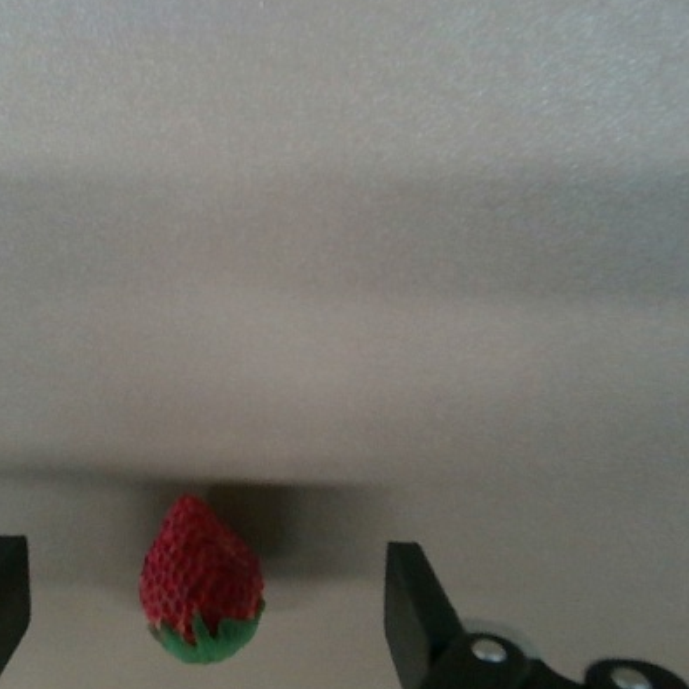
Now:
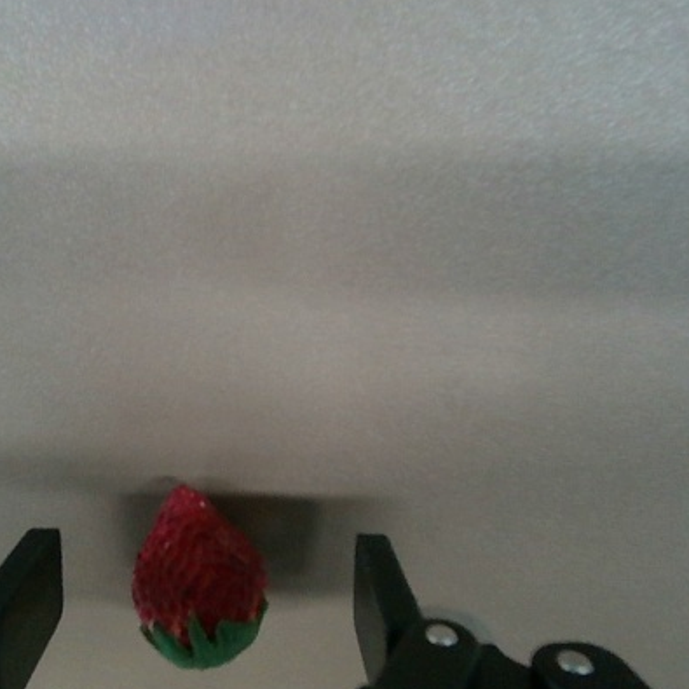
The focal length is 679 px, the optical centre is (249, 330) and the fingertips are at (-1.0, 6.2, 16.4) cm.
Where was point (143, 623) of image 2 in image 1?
[151, 622]
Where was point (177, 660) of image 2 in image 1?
[181, 655]
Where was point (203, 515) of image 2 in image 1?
[205, 522]
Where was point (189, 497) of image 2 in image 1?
[192, 505]
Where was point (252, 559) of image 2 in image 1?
[250, 562]
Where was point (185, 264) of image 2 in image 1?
[186, 272]
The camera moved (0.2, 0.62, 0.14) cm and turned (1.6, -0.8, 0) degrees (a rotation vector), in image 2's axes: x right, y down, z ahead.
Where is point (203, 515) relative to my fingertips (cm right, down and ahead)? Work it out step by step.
Match in image 1: (205, 522)
Lens distortion: small
With the camera's turn undone = (205, 522) rotated by (-1.6, 0.8, 0) degrees = (214, 542)
Shift in y = 542 - 515 = 27 px
Pixels from centre = 542 - 330 = 212 px
Depth = (focal length * move down - pixels from centre * move ahead) / shift = (679 * 0.62 - 212 * 0.14) / 27 = (420.98 - 29.68) / 27 = 391.3 / 27 = 14.5 cm
Right of the camera = (x - centre x) * depth / focal length = (203 - 249) * 14.5 / 679 = -1.0 cm
Down from the camera = (y - centre y) * depth / focal length = (515 - 330) * 14.5 / 679 = 4.0 cm
Offset = (right, down, depth) - fingertips = (-1.0, 4.0, 14.5) - (-1.0, 6.2, 16.4) = (0.0, -2.2, -1.9) cm
Would the fingertips close on that exact spot? no
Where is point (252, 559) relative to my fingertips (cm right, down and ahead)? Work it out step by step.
Match in image 1: (250, 562)
Lens distortion: small
With the camera's turn undone = (250, 562) rotated by (-1.6, 0.8, 0) degrees = (260, 583)
Shift in y = 583 - 559 = 24 px
Pixels from centre = 583 - 330 = 253 px
Depth = (focal length * move down - pixels from centre * move ahead) / shift = (679 * 0.62 - 253 * 0.14) / 24 = (420.98 - 35.42) / 24 = 385.56 / 24 = 16.1 cm
Right of the camera = (x - centre x) * depth / focal length = (252 - 249) * 16.1 / 679 = 0.1 cm
Down from the camera = (y - centre y) * depth / focal length = (559 - 330) * 16.1 / 679 = 5.4 cm
Offset = (right, down, depth) - fingertips = (0.1, 5.4, 16.1) - (-1.0, 6.2, 16.4) = (1.1, -0.8, -0.3) cm
Would the fingertips close on that exact spot? yes
